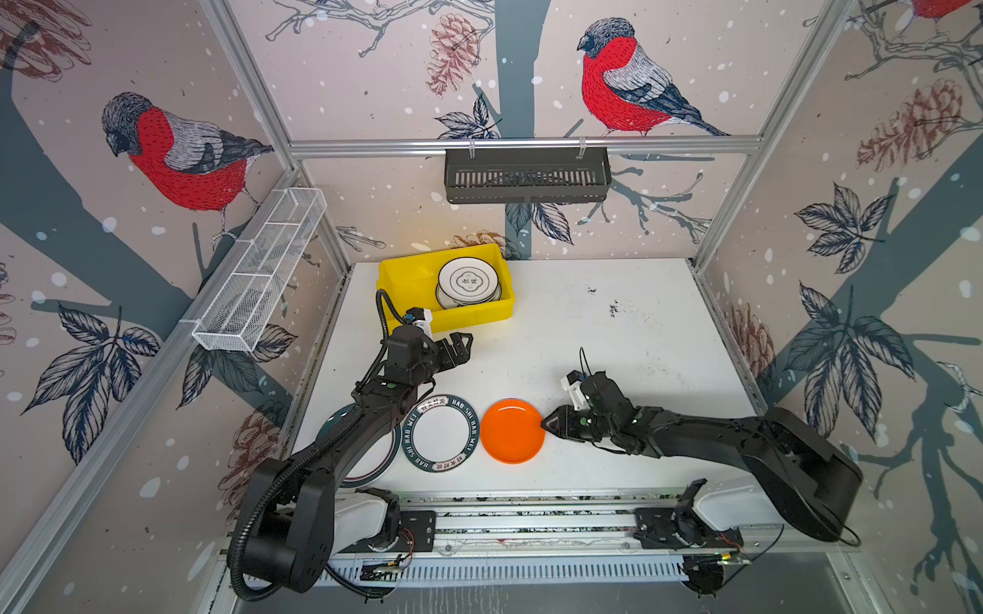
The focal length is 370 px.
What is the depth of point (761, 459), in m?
0.441
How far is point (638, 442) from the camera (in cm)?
64.2
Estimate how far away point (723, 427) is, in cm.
52.4
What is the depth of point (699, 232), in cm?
121.6
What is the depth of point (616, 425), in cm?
68.9
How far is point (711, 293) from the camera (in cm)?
122.7
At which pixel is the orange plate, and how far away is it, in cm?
(509, 434), 86.7 cm
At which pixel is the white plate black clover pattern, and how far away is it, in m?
(465, 279), 1.129 m
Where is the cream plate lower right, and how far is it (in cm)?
(447, 301), 110.7 cm
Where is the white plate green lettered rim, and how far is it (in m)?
(442, 426), 0.890 m
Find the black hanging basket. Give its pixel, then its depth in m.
(526, 176), 1.087 m
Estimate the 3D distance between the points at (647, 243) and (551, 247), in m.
0.323
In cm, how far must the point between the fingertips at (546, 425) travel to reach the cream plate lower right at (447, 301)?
45.9
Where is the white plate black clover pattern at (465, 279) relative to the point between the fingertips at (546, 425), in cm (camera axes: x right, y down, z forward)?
-21.3, -35.1, 26.9
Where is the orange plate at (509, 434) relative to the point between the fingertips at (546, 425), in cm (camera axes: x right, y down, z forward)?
-8.4, 2.2, 0.6
